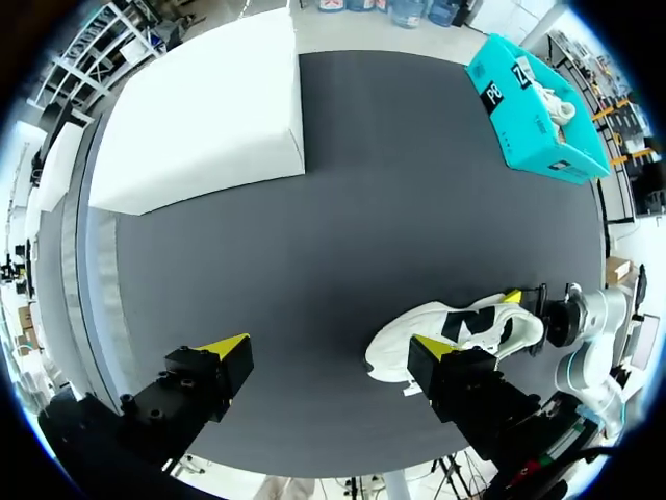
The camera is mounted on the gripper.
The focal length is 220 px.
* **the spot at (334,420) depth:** 32.5cm
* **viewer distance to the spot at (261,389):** 32.9cm
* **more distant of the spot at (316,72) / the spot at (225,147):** the spot at (316,72)
